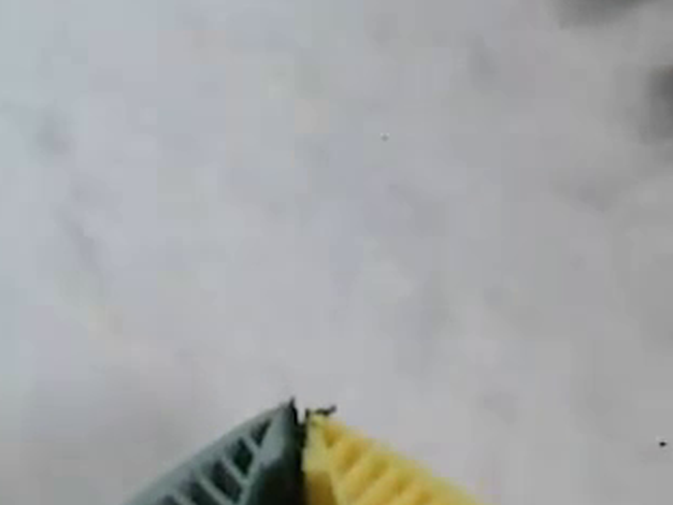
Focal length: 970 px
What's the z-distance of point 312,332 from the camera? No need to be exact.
The camera is 17 cm from point 312,332.

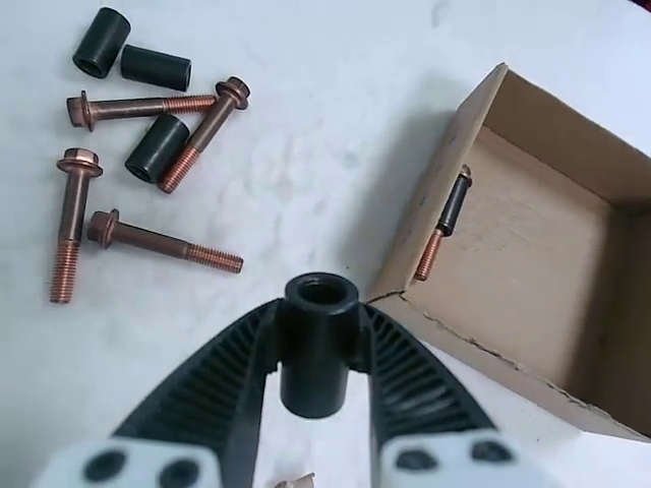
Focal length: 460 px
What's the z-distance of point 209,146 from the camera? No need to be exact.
The camera is 26 cm from point 209,146.

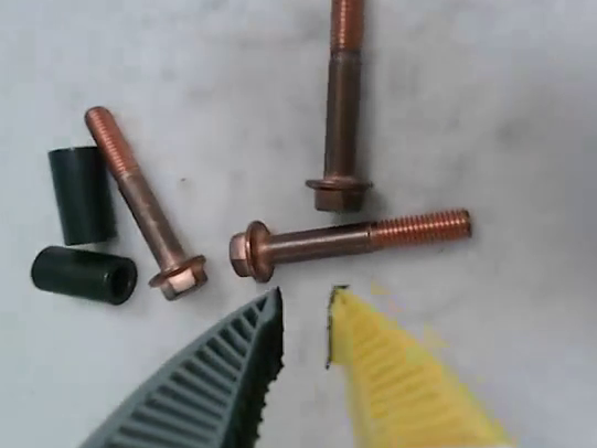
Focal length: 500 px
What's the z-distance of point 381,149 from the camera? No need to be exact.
The camera is 15 cm from point 381,149.

